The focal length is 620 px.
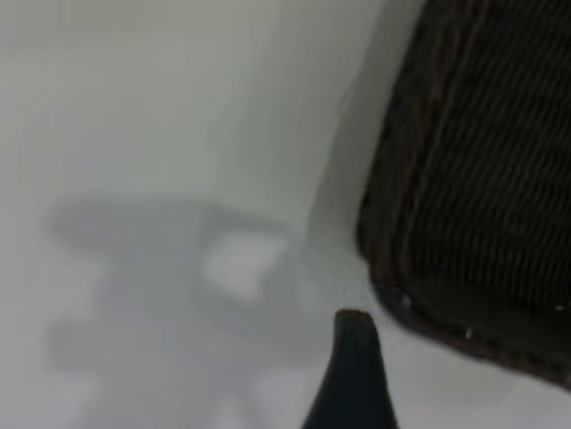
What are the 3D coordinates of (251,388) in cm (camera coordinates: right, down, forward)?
(-2.0, 10.4, 37.2)

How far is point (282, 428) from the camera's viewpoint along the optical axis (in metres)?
0.37

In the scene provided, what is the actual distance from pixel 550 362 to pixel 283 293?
0.15 meters

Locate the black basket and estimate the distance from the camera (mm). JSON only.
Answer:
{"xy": [491, 163], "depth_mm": 366}

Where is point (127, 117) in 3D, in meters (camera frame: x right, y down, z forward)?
(-0.094, -0.058, 0.371)

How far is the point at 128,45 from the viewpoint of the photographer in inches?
14.72

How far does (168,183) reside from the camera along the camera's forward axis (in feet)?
1.22

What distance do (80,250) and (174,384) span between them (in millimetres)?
95

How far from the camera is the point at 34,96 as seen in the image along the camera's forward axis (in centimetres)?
36.3

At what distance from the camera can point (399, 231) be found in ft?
0.91

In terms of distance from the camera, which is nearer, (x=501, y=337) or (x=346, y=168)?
(x=501, y=337)

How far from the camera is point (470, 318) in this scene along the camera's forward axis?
0.958 ft

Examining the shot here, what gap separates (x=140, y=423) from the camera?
1.182 ft

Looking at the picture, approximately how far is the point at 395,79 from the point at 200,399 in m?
0.23

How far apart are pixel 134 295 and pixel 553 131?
0.27m

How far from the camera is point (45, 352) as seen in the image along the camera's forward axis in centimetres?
35.4
